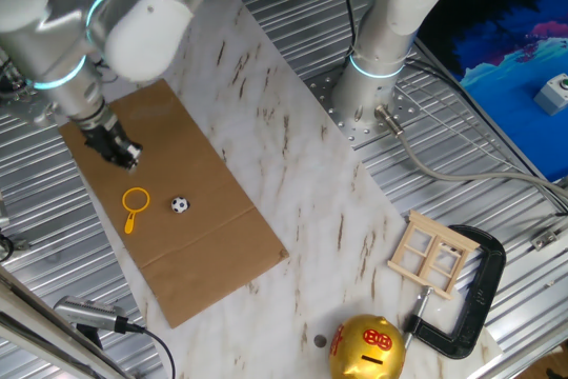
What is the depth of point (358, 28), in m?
1.034
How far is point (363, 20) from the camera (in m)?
1.007
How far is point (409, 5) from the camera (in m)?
0.894
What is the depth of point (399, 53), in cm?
101.9
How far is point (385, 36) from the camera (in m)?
0.975
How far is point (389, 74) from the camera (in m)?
1.075
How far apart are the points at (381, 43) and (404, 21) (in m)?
0.072
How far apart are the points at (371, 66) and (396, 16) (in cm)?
15.2
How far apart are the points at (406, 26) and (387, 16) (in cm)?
5.1
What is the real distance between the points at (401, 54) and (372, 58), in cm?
5.9
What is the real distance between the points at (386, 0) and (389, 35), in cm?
8.7
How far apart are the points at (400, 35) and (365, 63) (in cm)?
10.6
